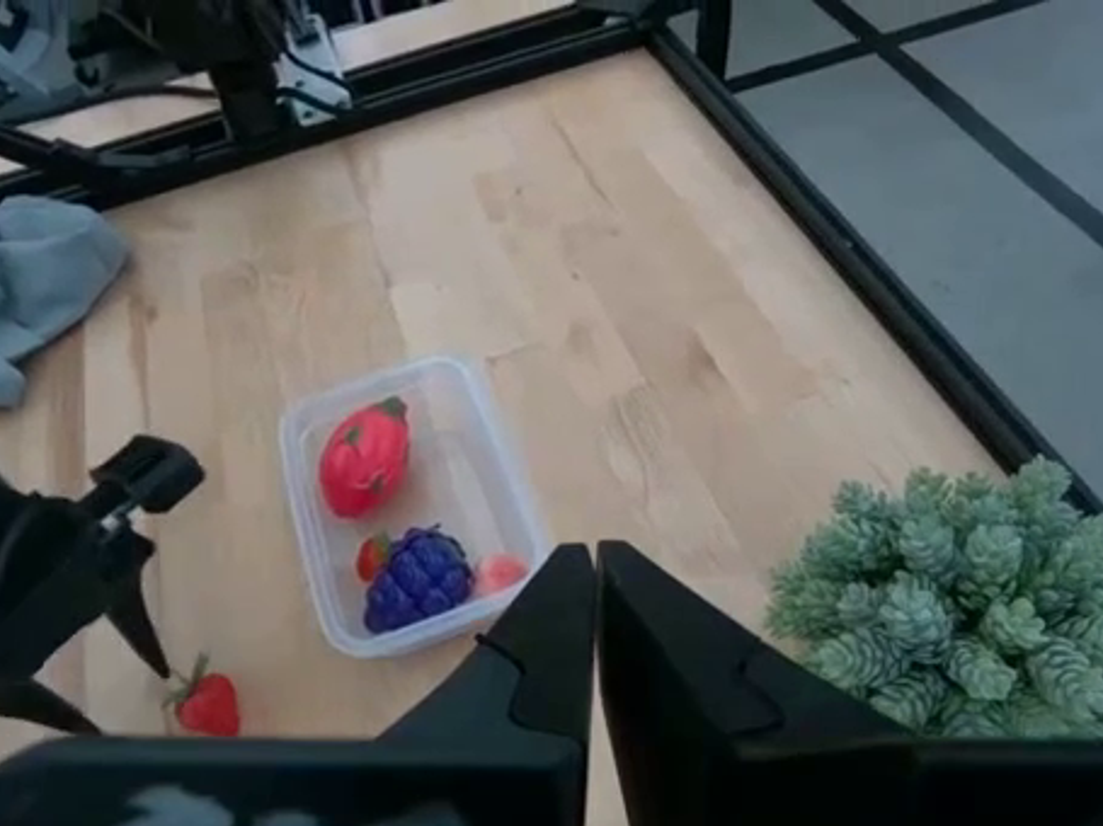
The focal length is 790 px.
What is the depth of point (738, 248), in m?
0.573
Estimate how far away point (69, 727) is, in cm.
35.6
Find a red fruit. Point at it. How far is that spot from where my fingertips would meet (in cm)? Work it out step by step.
Where the fingertips would meet: at (587, 574), depth ~ 10.9 cm
Red fruit: at (362, 456), depth ~ 45.4 cm
Ahead = object depth - fingertip depth = 45.4 - 10.9 = 34.5 cm
Right of the fingertips ~ -9.7 cm
Down from the fingertips ~ -0.9 cm
Straight-line distance = sqrt(ahead**2 + right**2 + down**2) = sqrt(34.5**2 + (-9.7)**2 + (-0.9)**2) = 35.8 cm
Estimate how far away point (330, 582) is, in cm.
43.2
